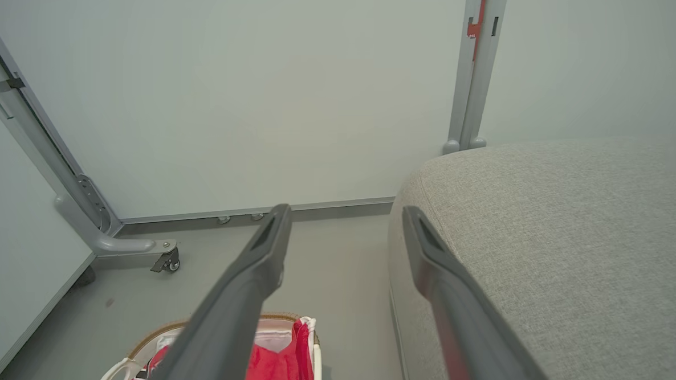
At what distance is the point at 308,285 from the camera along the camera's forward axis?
2.150ft

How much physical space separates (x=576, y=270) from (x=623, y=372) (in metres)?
0.079

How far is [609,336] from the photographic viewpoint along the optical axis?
180 millimetres

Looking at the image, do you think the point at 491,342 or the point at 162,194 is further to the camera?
the point at 162,194

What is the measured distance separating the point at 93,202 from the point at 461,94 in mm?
995

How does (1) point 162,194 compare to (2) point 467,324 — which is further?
(1) point 162,194

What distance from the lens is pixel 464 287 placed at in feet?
0.236

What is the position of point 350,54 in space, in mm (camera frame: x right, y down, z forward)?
(27, -283, 582)

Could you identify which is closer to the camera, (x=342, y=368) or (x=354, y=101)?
(x=342, y=368)

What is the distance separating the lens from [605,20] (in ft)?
1.774

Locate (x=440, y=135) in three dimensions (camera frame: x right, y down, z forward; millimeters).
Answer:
(251, -133, 687)

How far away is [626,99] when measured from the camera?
0.632 meters

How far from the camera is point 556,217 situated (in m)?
0.272

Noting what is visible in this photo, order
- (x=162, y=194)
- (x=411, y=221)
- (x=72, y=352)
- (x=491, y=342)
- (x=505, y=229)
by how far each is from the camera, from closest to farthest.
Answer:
(x=491, y=342), (x=411, y=221), (x=505, y=229), (x=72, y=352), (x=162, y=194)

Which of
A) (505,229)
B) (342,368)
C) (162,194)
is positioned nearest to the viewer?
(505,229)

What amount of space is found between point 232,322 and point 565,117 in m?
0.852

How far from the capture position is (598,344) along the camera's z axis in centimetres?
17.9

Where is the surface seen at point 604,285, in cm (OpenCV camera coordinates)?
(20.5, 7.3, 20.7)

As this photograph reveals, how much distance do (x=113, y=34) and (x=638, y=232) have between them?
2.809ft

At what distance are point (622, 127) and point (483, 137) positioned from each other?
0.354 meters

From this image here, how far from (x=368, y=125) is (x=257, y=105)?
261 millimetres

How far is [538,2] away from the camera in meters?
0.529

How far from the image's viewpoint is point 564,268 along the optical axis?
0.228 meters
